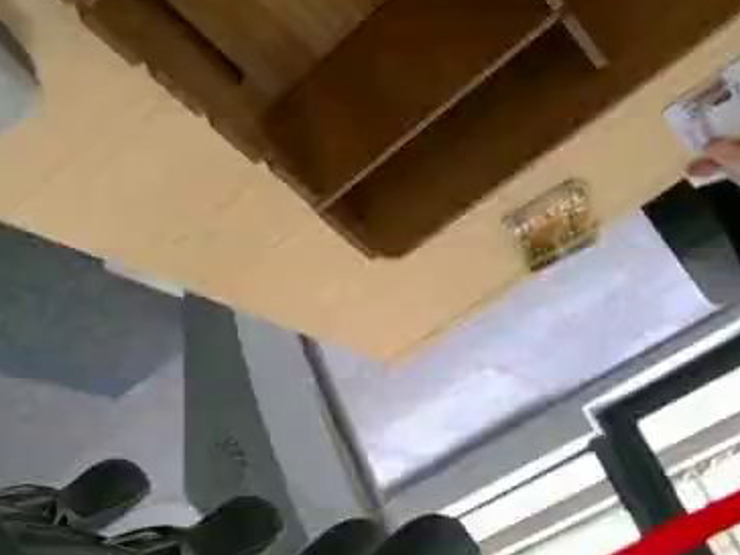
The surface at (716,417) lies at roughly 369.4 cm from the camera.
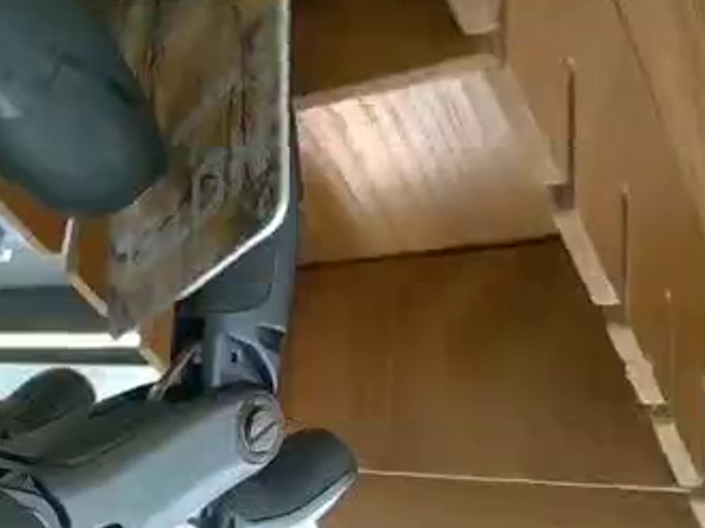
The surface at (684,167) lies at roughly 19.3 cm from the camera.
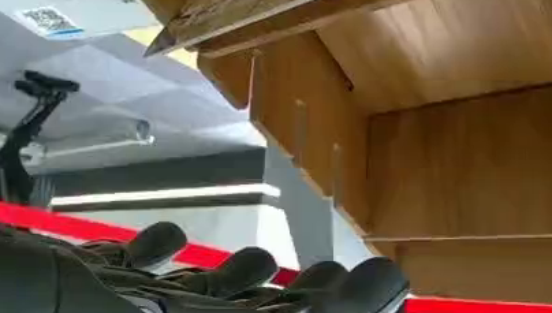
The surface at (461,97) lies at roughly 22.1 cm from the camera.
